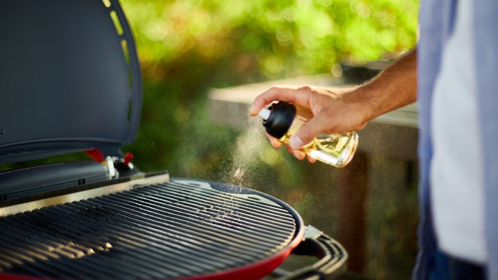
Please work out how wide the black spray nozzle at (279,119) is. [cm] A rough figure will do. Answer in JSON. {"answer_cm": 5}
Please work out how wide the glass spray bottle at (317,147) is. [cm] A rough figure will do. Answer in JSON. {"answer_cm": 4}
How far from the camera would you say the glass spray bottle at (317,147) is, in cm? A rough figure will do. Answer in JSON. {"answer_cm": 120}
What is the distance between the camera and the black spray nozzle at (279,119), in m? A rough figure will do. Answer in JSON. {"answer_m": 1.09}
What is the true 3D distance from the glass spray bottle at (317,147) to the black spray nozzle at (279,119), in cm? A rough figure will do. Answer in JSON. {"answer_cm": 13}
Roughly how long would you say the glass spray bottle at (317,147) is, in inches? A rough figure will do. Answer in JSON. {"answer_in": 6}
